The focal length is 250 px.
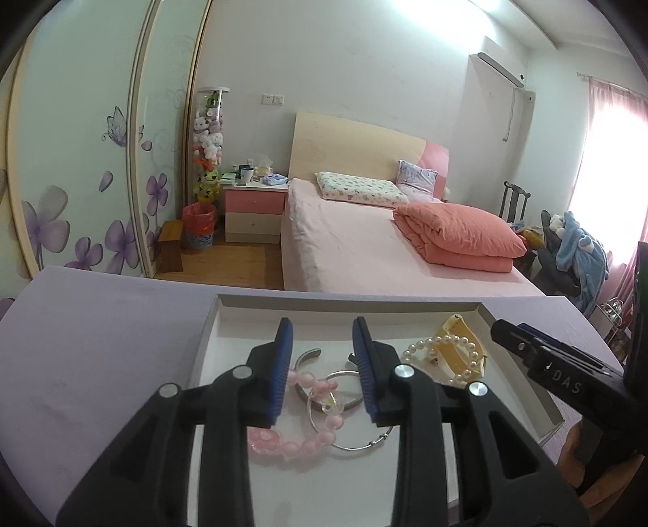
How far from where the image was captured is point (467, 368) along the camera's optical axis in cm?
20.1

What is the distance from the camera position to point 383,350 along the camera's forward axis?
89mm

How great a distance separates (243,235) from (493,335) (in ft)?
6.109

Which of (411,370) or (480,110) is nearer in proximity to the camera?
(411,370)

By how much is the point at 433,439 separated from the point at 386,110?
2.316 metres

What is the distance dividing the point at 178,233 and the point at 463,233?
1.652 m

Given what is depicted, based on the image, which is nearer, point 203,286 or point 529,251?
point 203,286

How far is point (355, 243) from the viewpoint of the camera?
1.171 m

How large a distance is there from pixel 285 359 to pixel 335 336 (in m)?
0.163

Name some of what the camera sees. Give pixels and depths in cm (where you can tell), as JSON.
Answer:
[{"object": "thin silver bangle", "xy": [360, 444]}, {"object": "grey metal cuff", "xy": [309, 352], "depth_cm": 21.4}, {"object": "pink bead bracelet", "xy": [301, 447]}, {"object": "white pearl bracelet", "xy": [453, 345]}, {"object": "shallow white box", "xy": [526, 389]}]

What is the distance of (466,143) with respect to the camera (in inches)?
81.74

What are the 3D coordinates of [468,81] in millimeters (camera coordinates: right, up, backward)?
(1490, 1876, -1699)

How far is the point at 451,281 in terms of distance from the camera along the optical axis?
103.0 cm

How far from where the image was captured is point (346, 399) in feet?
0.609

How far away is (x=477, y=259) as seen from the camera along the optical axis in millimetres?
1118

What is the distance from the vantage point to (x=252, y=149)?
1.836 meters

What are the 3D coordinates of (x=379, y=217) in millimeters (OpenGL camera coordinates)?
(359, 302, -1549)

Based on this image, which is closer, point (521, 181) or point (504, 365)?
point (504, 365)
